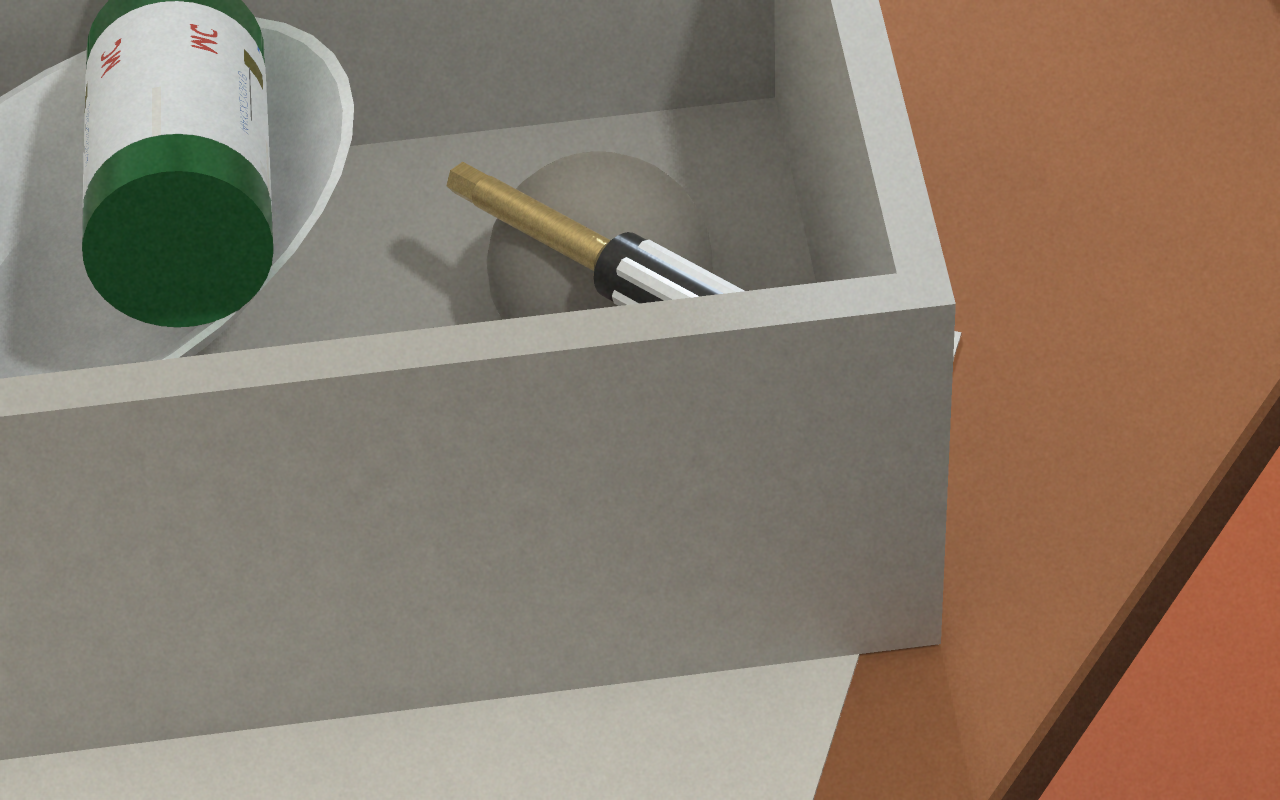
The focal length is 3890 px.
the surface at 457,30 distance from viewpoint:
102.2 centimeters
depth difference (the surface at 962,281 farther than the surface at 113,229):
14.7 centimeters
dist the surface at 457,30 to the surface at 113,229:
18.0 centimeters
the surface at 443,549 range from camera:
88.3 centimeters
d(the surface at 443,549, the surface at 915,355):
11.7 centimeters
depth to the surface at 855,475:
88.2 centimeters
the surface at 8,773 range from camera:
91.7 centimeters
